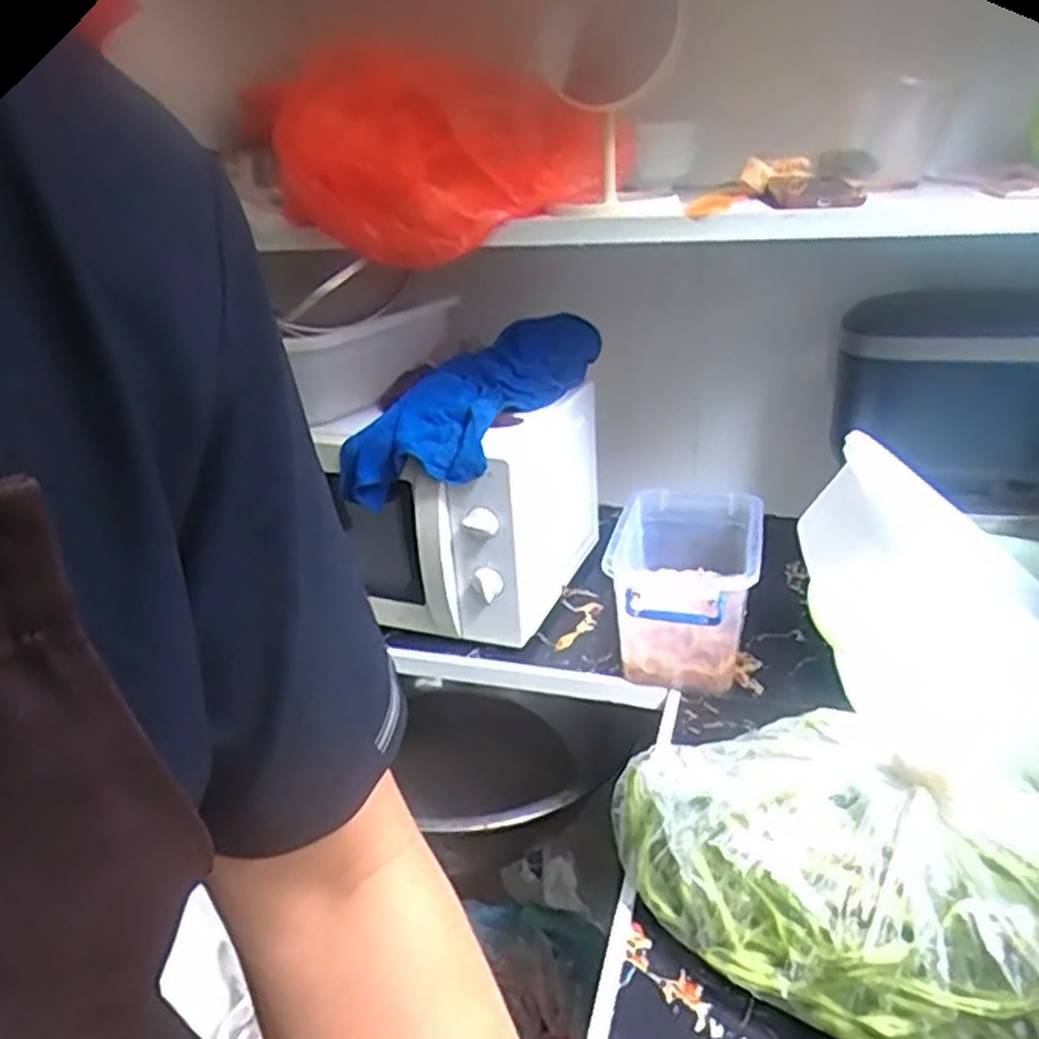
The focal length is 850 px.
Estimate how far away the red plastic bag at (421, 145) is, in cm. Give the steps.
Edge pixels: (245, 125), (602, 125)
Actual span ≈ 30.6 cm
Apparent span = 602 - 245 = 357 px
Distance from the camera = focal length * actual span / apparent span = 850 * 30.6 / 357 = 72.9 cm
